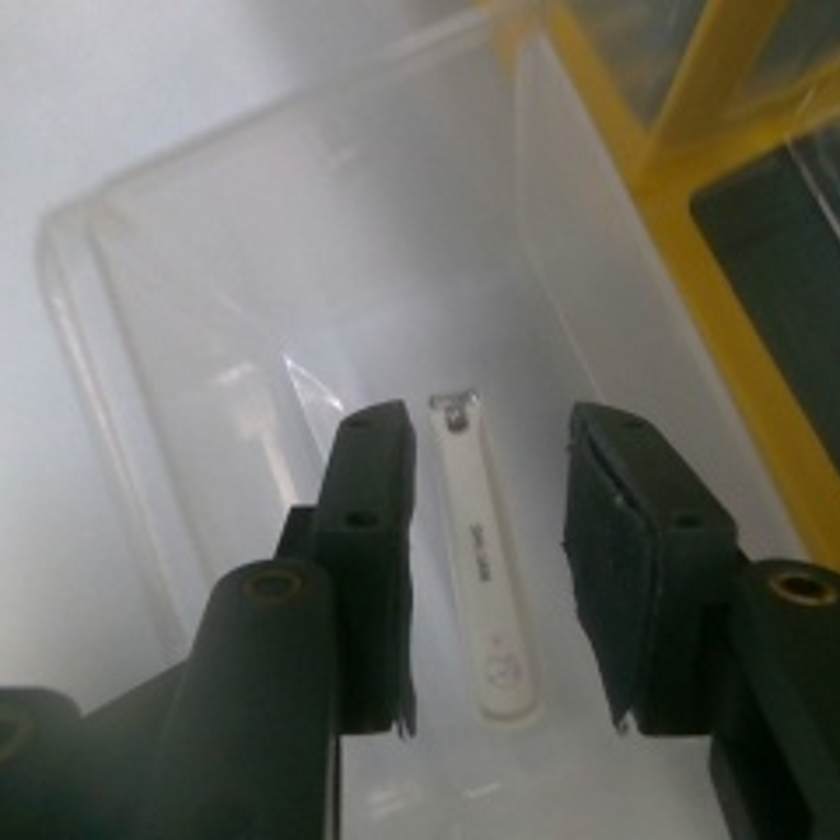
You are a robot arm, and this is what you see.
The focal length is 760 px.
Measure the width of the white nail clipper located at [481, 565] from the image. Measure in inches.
About 0.5 inches.

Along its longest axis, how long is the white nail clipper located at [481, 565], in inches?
About 2.7 inches.

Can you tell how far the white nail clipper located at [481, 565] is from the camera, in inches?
About 6.1 inches.

